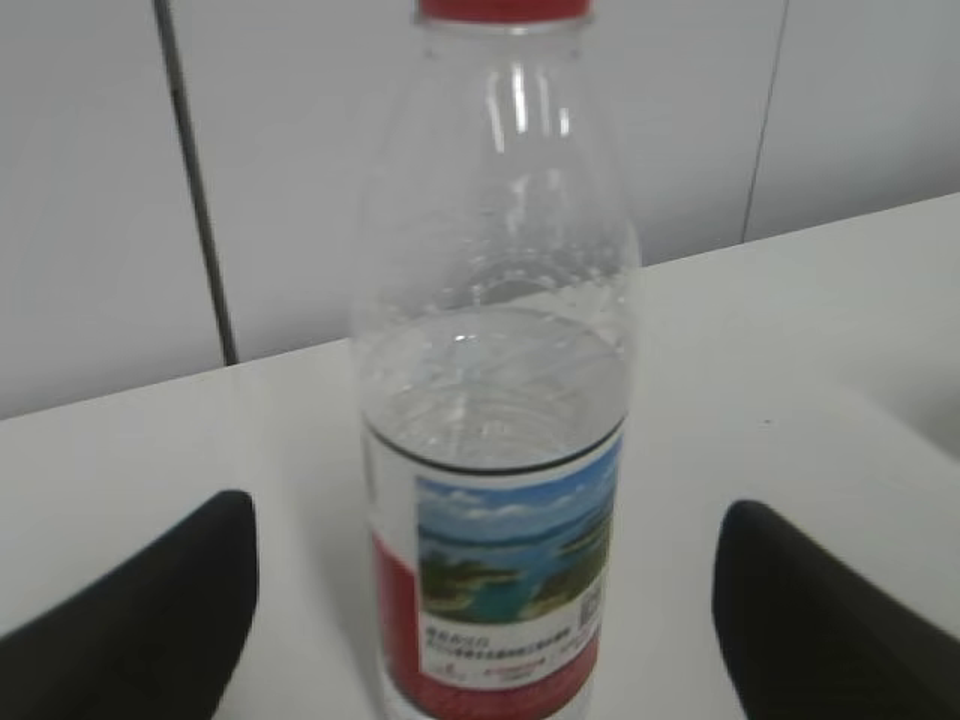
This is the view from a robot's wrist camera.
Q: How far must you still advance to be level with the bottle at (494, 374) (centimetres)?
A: 3.3 cm
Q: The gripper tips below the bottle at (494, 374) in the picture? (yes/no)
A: yes
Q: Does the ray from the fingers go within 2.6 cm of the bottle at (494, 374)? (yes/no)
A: yes
